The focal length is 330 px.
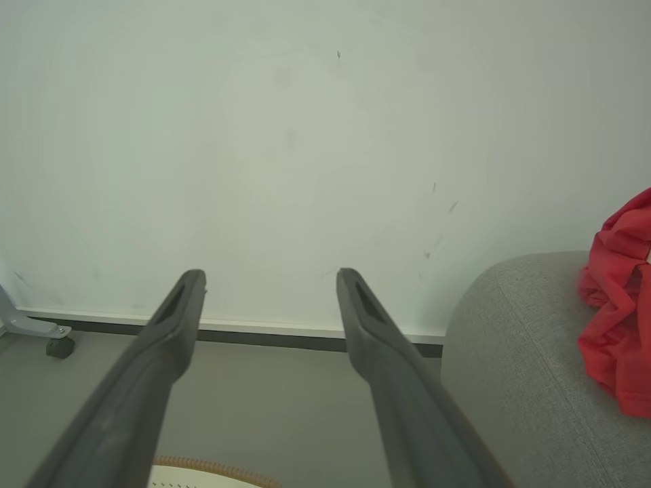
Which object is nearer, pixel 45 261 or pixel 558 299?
pixel 558 299

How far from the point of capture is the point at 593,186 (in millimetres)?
558

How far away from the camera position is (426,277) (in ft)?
2.165

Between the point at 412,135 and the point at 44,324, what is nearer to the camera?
the point at 412,135

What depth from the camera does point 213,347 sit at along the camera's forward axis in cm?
79.4

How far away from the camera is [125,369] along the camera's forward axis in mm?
67

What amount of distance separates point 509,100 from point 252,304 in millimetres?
598

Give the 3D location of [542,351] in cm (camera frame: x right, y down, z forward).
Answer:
(21.3, 10.6, 33.9)

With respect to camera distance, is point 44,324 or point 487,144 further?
point 44,324

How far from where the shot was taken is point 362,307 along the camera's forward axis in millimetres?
95

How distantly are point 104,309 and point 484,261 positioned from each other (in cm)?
91.0

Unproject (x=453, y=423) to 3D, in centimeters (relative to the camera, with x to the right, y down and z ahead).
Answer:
(2.4, 3.4, 6.1)

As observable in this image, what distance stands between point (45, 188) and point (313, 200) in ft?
1.981

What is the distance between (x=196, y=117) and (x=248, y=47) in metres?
0.145

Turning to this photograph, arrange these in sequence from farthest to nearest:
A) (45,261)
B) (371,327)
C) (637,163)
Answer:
(45,261) → (637,163) → (371,327)

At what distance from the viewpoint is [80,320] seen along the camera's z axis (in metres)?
0.822

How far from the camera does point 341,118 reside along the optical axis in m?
0.552

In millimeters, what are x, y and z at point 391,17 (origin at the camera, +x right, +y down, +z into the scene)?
(90, -315, 489)

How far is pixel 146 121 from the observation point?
58.1cm

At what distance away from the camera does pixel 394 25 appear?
1.614ft

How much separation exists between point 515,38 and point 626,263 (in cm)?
34.8

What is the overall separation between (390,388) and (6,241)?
1.072 meters

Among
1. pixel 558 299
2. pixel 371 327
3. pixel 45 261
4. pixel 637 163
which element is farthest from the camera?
pixel 45 261
